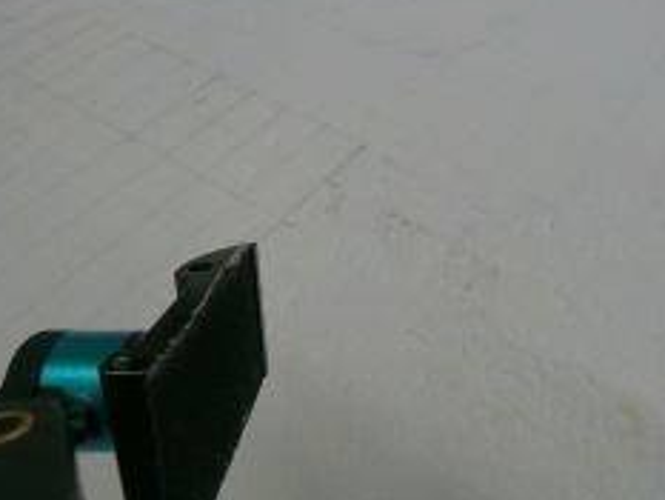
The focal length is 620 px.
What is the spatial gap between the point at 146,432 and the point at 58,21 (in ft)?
0.969

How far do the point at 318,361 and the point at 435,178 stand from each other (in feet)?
0.274

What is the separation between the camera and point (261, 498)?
0.510ft

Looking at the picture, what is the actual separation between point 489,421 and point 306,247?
0.082 m

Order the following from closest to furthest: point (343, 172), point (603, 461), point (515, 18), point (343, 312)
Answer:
1. point (603, 461)
2. point (343, 312)
3. point (343, 172)
4. point (515, 18)

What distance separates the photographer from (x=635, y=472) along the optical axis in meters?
0.149

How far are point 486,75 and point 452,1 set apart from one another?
63mm

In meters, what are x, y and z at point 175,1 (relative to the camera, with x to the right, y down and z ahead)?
(-0.076, -0.123, 0.319)

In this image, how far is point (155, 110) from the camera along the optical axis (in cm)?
26.1

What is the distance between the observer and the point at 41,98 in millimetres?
272

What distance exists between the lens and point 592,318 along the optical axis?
179 mm

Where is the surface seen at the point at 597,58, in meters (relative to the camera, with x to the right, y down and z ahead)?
(0.118, -0.085, 0.265)

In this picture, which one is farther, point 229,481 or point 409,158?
point 409,158

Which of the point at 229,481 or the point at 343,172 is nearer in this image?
the point at 229,481

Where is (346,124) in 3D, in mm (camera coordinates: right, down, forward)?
(6, -49, 247)

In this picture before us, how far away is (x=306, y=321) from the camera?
0.188 m

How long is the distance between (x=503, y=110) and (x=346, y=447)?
0.152 m

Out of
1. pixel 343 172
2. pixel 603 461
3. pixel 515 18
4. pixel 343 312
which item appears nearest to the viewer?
pixel 603 461

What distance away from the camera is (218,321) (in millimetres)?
90

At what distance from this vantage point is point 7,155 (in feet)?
0.818

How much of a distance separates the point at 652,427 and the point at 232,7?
10.38 inches

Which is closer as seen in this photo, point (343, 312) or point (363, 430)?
point (363, 430)

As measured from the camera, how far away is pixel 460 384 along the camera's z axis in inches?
6.69
